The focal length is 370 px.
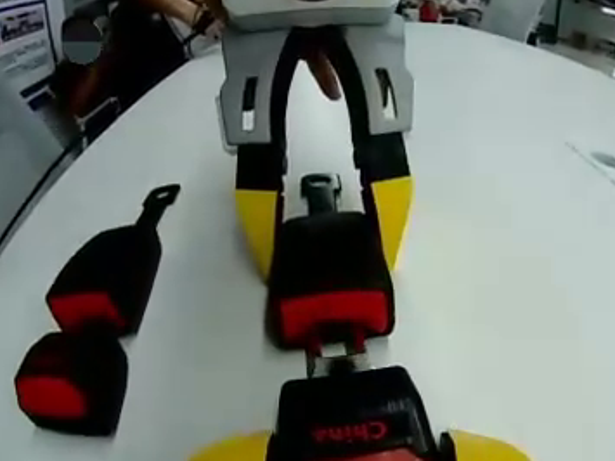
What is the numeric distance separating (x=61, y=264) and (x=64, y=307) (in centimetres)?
9.7

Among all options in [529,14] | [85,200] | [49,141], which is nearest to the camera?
[85,200]

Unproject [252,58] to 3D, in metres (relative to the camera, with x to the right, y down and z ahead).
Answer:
(-0.028, -0.084, 0.164)

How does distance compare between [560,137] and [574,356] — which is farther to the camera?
[560,137]

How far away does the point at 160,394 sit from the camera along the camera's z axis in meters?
0.137

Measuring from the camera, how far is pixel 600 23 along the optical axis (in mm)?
3483

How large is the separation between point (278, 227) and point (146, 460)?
123 millimetres

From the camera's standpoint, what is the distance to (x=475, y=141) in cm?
31.6

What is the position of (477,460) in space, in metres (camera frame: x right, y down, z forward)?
(0.044, 0.060, 0.075)

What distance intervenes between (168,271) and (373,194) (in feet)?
0.404

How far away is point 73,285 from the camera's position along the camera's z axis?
15.2cm

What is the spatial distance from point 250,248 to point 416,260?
94 mm

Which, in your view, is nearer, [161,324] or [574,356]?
[574,356]

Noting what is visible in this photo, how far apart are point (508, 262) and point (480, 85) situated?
41.9 centimetres

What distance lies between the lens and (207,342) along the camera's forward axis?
0.159m

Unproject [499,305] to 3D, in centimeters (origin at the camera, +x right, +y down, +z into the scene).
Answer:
(9.3, 3.5, 15.7)

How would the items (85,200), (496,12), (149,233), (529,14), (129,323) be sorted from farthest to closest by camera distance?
(496,12) → (529,14) → (85,200) → (149,233) → (129,323)

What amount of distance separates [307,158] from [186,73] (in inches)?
25.15

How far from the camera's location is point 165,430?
0.123 meters

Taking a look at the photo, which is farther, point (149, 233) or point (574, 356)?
point (149, 233)

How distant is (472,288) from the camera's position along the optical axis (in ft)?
0.553

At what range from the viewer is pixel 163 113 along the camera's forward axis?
0.501 metres

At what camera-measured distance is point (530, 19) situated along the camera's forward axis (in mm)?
1053
